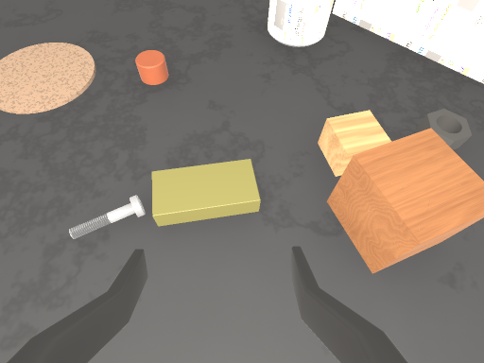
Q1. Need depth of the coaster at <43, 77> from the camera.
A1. 0.280m

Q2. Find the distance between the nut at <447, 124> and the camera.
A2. 0.252m

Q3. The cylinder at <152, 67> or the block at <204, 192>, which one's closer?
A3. The block

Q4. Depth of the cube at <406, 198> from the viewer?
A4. 0.155m

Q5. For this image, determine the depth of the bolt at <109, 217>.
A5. 0.196m

